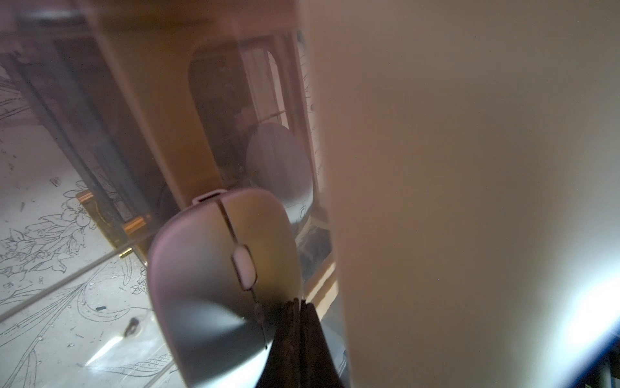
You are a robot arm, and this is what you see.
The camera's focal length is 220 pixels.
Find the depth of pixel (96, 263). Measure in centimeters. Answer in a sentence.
The camera is 19.3 centimetres from pixel (96, 263).

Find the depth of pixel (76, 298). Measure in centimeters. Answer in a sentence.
The camera is 18.8 centimetres from pixel (76, 298).

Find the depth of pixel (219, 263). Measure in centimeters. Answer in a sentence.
The camera is 7.8 centimetres from pixel (219, 263).

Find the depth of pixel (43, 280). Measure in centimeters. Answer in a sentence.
The camera is 17.0 centimetres from pixel (43, 280).

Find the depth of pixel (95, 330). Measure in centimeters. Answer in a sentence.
The camera is 20.2 centimetres from pixel (95, 330).

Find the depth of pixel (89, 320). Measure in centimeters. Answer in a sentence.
The camera is 19.7 centimetres from pixel (89, 320).

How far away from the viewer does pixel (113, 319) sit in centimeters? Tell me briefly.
21.1 centimetres.

